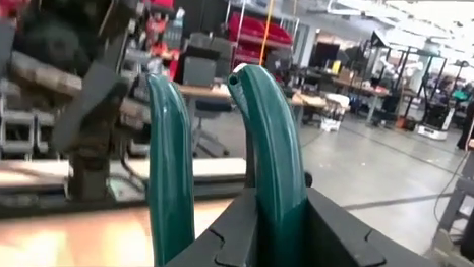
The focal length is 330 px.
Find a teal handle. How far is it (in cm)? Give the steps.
Location: (172, 158)
Edges: (150, 171), (192, 171)
Size in the image = 192 - 150 = 42 px
Physical size ≈ 1.4 cm
Distance from the camera = focal length × physical size / size in the image = 330 × 1.4 / 42 = 11.0 cm
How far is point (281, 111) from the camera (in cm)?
9.3
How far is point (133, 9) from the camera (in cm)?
23.7
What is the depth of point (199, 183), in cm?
62.3
